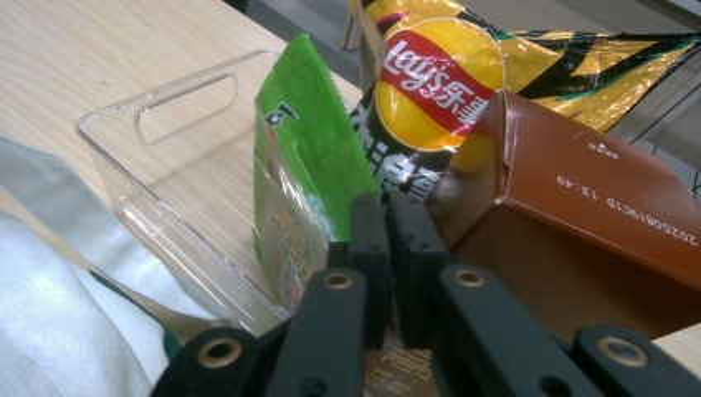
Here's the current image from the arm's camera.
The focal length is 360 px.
How much farther the point at (511,60) is than the point at (52,349) from the camera: 53 mm.
Comparing the point at (381,17) with the green packet at pixel (301,177), the object at greater depth is the point at (381,17).
Along the camera's viewing axis, the point at (629,273) is 75 mm out.
The camera is separated from the point at (382,58) by 158 mm.
The distance between the lens and the point at (564,167) is 84 mm.
The z-distance from the camera to the point at (460,283) is 65 mm.
Measured point to point, the point at (52,349) and the green packet at pixel (301,177) are 88 mm apart.
Taking depth into account, the point at (382,58) and the point at (511,60) are 54 mm apart.
